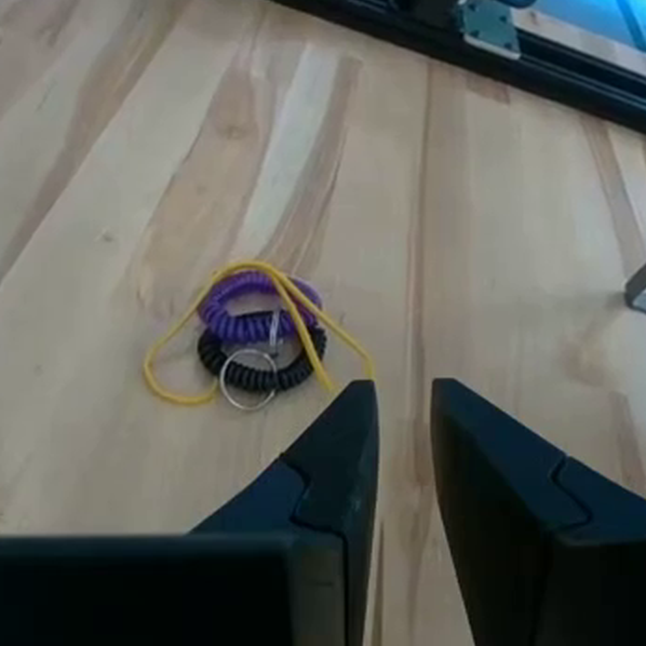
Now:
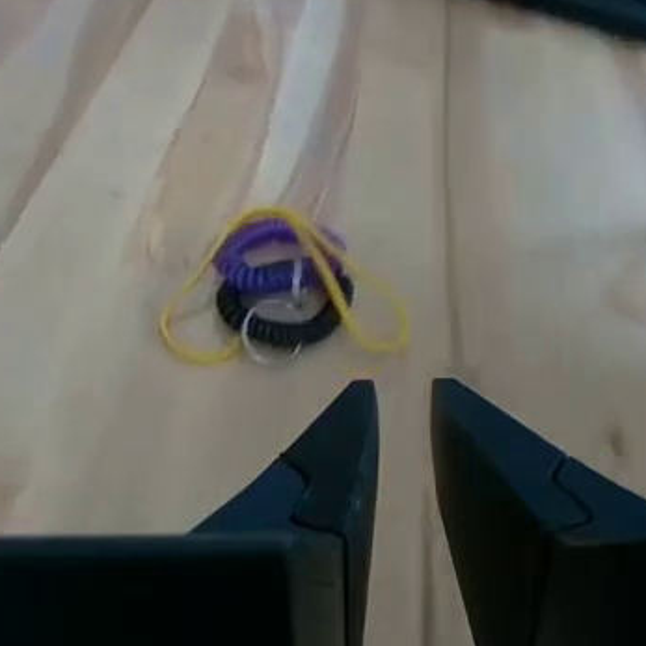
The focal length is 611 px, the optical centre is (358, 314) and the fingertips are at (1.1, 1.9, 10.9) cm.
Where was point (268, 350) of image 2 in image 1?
[244, 395]
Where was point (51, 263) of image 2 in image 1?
[44, 304]
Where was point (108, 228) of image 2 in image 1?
[101, 272]
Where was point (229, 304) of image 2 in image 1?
[210, 350]
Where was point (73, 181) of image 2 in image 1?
[70, 226]
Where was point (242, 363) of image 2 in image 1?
[219, 406]
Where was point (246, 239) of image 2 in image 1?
[229, 289]
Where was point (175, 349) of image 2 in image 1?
[157, 390]
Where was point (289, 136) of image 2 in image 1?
[276, 191]
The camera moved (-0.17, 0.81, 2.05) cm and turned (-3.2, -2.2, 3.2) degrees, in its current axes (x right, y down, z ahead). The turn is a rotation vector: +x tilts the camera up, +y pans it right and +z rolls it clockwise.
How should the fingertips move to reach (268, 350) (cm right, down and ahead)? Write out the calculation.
Match in image 1: (244, 395)
Lens distortion: small
Without the rotation = (244, 395) rotated by (3.2, 2.2, -3.2) degrees = (272, 366)
Disparity in y = 366 - 350 = 16 px
Pixels from centre = 366 - 314 = 52 px
Depth = (focal length * move down - pixels from centre * move ahead) / disparity = (611 * 0.81 - 52 * 2.05) / 16 = (494.91 - 106.6) / 16 = 388.31 / 16 = 24.3 cm
Right of the camera = (x - centre x) * depth / focal length = (268 - 358) * 24.3 / 611 = -3.6 cm
Down from the camera = (y - centre y) * depth / focal length = (350 - 314) * 24.3 / 611 = 1.4 cm
Offset = (right, down, depth) - fingertips = (-3.6, 1.4, 24.3) - (1.1, 1.9, 10.9) = (-4.7, -0.5, 13.4) cm
Between the fingers? no
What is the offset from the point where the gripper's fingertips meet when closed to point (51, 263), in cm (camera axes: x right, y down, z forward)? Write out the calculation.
Match in image 1: (44, 304)
Lens distortion: small
Without the rotation = (44, 304) rotated by (3.2, 2.2, -3.2) degrees = (72, 287)
Disparity in y = 287 - 263 = 24 px
Pixels from centre = 287 - 314 = -27 px
Depth = (focal length * move down - pixels from centre * move ahead) / disparity = (611 * 0.81 - (-27) * 2.05) / 24 = (494.91 - (-55.35)) / 24 = 550.26 / 24 = 22.9 cm
Right of the camera = (x - centre x) * depth / focal length = (51 - 358) * 22.9 / 611 = -11.5 cm
Down from the camera = (y - centre y) * depth / focal length = (263 - 314) * 22.9 / 611 = -1.9 cm
Offset = (right, down, depth) - fingertips = (-11.5, -1.9, 22.9) - (1.1, 1.9, 10.9) = (-12.6, -3.8, 12.0) cm
Between the fingers? no
